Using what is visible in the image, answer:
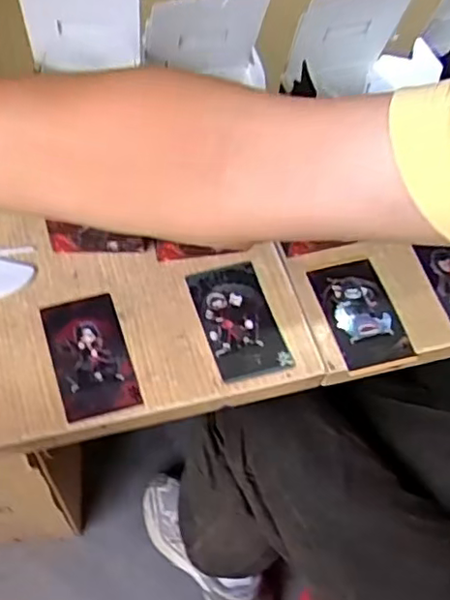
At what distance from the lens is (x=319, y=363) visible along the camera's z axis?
0.467 meters

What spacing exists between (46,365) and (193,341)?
0.114 metres

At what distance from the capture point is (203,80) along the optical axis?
310 mm

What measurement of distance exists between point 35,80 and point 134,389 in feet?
0.713

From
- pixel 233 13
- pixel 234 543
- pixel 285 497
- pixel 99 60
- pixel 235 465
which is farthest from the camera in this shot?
pixel 234 543

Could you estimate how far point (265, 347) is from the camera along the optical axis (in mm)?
473

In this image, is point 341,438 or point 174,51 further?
point 341,438

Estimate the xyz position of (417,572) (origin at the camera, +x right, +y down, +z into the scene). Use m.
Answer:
(0.174, 0.246, 0.528)

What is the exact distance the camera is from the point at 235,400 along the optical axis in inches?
17.92

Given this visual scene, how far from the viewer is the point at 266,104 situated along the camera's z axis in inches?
11.89

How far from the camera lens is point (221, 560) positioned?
826 millimetres

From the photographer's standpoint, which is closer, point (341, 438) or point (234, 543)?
point (341, 438)

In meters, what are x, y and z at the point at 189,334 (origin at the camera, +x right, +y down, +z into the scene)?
(-0.028, 0.028, 0.474)

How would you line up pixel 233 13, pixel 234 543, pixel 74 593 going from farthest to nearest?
1. pixel 74 593
2. pixel 234 543
3. pixel 233 13

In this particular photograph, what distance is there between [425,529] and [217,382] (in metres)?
0.267

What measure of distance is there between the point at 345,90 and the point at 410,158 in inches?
10.06

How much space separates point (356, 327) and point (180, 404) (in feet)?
0.505

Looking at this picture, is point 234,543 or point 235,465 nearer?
point 235,465

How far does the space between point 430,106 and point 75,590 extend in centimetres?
104.1

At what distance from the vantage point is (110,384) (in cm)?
44.3

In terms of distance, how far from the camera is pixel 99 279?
1.618ft

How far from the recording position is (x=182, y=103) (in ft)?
1.004

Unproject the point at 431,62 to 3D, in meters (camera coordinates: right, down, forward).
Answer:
(0.131, -0.149, 0.426)
